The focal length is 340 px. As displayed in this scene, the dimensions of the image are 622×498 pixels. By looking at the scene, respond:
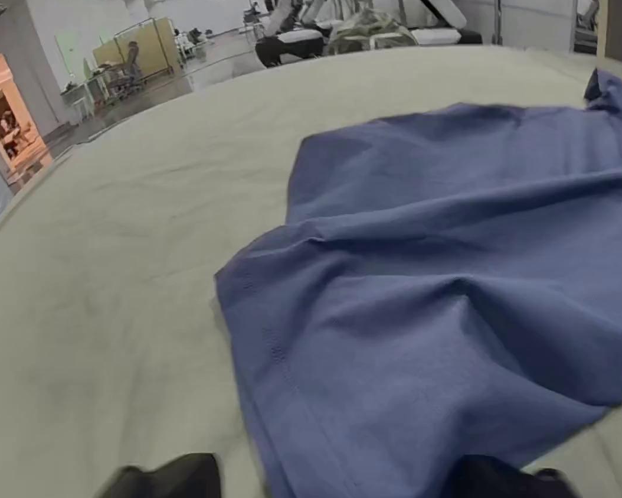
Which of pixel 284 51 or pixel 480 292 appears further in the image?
pixel 284 51

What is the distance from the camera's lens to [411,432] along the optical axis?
10.2 centimetres

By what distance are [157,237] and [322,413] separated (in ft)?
0.695

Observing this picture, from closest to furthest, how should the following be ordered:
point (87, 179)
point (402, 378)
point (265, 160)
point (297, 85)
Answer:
1. point (402, 378)
2. point (265, 160)
3. point (87, 179)
4. point (297, 85)

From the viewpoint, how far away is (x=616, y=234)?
0.502ft

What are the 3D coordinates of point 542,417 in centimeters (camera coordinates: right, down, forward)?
(8.8, 6.1, 9.6)

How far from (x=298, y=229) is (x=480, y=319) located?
108 millimetres

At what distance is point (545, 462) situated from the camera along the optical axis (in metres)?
0.088

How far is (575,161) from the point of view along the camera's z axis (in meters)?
0.228

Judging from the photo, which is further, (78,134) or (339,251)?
(78,134)

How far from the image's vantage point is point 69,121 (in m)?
5.257

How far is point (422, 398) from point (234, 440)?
81 millimetres

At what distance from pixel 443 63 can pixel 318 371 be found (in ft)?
2.290

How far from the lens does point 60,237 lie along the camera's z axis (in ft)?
1.121

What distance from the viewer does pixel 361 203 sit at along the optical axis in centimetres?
22.3

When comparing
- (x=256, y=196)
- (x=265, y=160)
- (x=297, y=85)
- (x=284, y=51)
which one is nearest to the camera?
(x=256, y=196)

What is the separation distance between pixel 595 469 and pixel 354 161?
9.83 inches

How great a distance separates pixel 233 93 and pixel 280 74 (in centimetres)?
13.8

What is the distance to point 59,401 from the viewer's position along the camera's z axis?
158 mm

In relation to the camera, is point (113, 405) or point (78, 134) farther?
point (78, 134)

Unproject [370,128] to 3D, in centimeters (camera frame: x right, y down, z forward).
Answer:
(5.1, -11.0, 29.1)

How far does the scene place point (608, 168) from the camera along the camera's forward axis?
21.7 cm

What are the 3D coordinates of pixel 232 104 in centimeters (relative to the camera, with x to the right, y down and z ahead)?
(-14.3, -26.6, 57.5)
